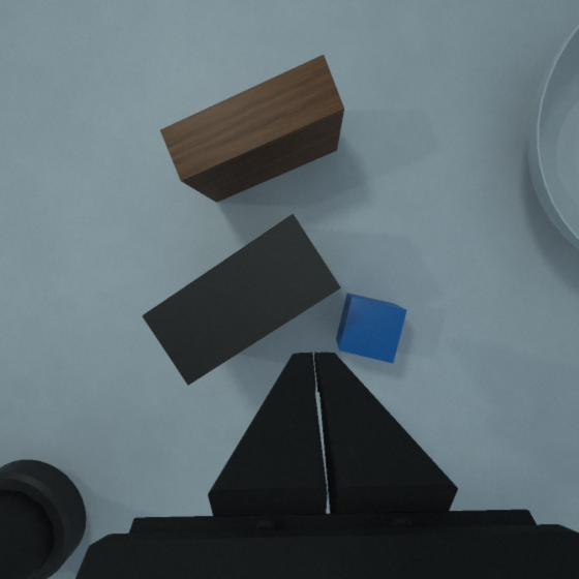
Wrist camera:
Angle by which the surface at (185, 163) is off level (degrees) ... 0
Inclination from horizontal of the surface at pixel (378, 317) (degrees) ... 0
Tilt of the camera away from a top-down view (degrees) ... 6
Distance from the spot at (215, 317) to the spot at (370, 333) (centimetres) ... 9.5
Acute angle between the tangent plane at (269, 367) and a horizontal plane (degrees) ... 0
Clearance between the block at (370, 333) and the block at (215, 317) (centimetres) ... 1.2
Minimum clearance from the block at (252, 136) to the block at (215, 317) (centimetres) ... 3.9
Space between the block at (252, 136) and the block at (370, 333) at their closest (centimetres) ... 9.4
